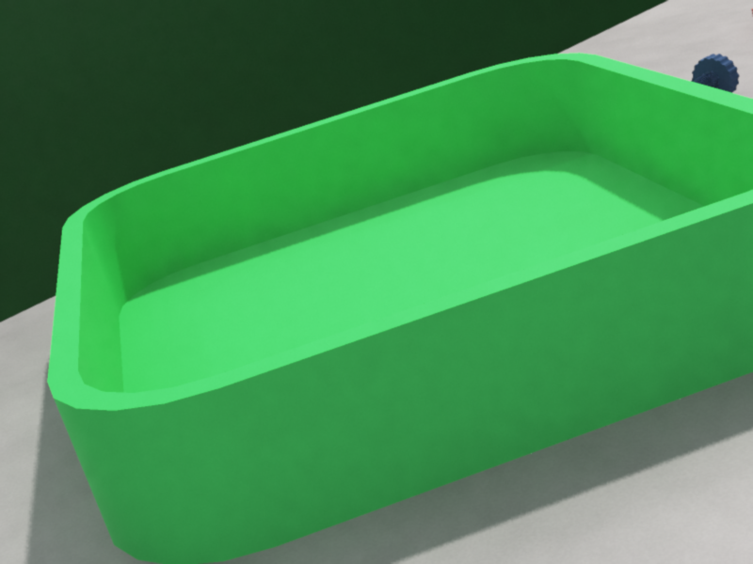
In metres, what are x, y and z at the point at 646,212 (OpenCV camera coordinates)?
(0.090, -0.023, 0.395)

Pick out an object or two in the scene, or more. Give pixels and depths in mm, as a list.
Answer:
- tray (384,250): 431 mm

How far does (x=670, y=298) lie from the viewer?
275 millimetres

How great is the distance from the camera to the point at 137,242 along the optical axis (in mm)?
464

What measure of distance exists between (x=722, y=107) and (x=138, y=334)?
0.689ft

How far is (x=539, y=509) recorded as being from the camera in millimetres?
256

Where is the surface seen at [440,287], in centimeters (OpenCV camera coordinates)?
(2.0, 0.2, 38.3)

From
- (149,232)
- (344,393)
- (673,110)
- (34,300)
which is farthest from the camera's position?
(34,300)

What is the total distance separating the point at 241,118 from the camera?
821mm

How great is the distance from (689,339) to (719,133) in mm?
103

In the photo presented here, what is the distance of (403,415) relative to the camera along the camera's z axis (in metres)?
0.268

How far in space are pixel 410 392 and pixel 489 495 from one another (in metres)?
0.029

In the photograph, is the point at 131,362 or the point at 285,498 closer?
the point at 285,498

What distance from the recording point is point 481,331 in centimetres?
26.6

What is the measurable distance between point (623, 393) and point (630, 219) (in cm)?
12.6

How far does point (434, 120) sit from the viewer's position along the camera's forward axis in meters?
0.482

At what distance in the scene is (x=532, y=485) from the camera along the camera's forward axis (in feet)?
0.871

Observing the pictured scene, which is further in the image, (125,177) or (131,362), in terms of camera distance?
(125,177)
